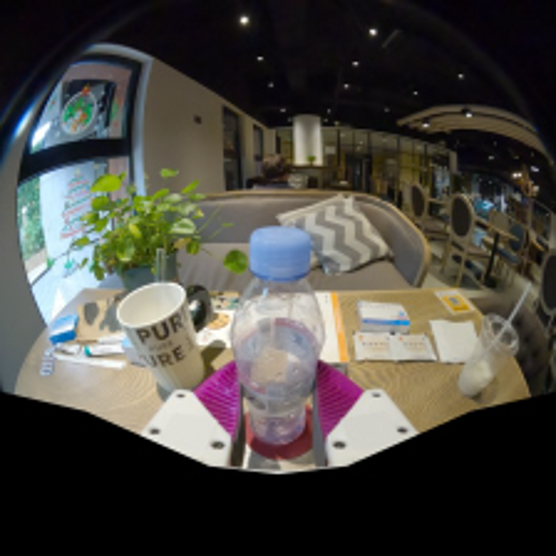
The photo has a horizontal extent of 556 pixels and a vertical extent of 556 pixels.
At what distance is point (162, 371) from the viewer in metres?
0.210

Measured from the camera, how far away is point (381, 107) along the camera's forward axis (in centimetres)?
324.5

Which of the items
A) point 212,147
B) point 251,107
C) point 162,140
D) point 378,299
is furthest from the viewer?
point 251,107

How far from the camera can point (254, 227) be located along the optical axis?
1.314 metres

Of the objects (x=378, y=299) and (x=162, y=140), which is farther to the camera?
(x=162, y=140)

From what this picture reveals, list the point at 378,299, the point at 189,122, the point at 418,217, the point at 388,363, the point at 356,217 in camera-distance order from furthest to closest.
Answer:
the point at 418,217
the point at 189,122
the point at 356,217
the point at 378,299
the point at 388,363

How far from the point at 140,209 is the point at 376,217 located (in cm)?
119.1

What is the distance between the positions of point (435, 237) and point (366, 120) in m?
3.995

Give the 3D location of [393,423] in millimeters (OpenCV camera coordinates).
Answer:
(48, 61, 65)

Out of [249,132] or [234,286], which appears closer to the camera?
[234,286]

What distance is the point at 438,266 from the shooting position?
2.206 meters

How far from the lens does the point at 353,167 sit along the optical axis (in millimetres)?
4975

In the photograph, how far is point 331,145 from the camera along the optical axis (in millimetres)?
4815

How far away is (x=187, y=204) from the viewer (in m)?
0.357

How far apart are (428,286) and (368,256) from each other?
4.335 feet

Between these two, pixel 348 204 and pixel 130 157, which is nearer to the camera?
pixel 348 204

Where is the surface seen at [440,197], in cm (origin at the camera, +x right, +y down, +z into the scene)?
(474.0, -233.7, 468.8)

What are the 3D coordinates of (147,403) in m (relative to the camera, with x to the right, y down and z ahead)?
(-0.180, 0.173, 0.214)

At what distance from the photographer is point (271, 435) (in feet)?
0.516

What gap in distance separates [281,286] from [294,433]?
16.0 centimetres

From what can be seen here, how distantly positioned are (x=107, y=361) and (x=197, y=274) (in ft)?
2.587

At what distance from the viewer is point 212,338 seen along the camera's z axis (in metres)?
0.343

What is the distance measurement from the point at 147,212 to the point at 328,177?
5.233 meters
